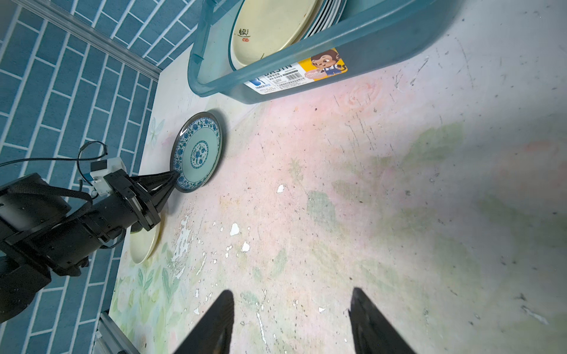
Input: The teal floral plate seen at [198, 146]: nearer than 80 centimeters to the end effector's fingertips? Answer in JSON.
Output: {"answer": true}
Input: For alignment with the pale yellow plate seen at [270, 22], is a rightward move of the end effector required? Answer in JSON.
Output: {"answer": false}
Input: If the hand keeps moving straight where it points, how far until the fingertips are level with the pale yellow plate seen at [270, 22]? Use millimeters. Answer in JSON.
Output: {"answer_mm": 280}
